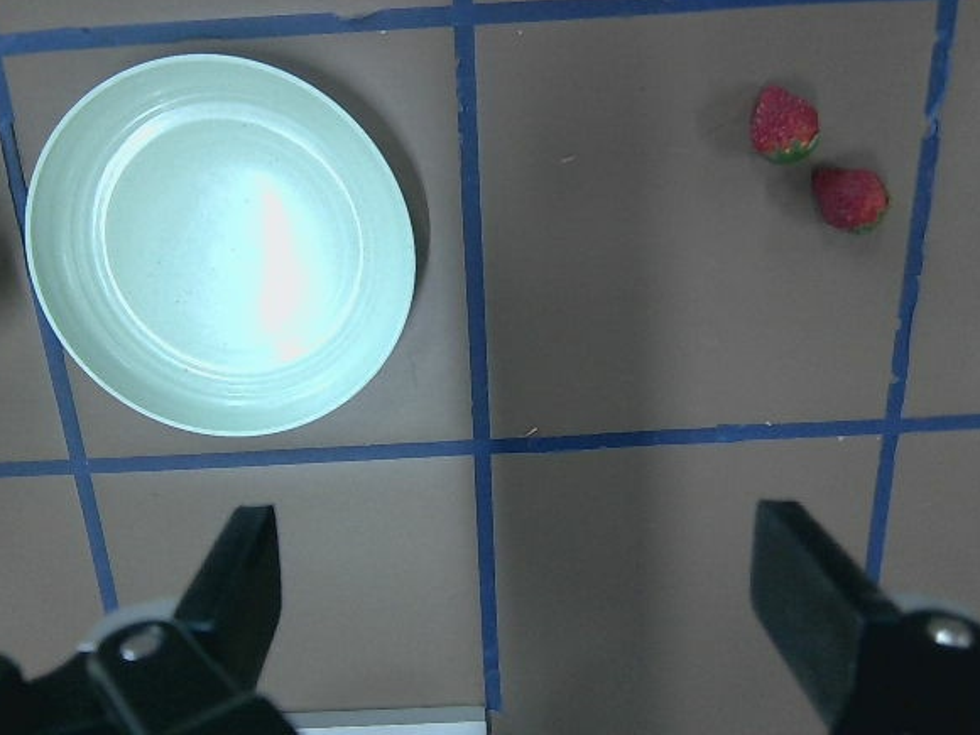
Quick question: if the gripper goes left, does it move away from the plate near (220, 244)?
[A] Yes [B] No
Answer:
[B] No
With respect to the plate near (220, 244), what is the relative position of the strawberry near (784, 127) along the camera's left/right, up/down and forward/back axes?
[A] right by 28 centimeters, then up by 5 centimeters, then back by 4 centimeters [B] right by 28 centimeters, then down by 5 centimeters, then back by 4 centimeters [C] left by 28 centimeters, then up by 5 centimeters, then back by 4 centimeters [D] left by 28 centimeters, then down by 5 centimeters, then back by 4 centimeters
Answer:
[A] right by 28 centimeters, then up by 5 centimeters, then back by 4 centimeters
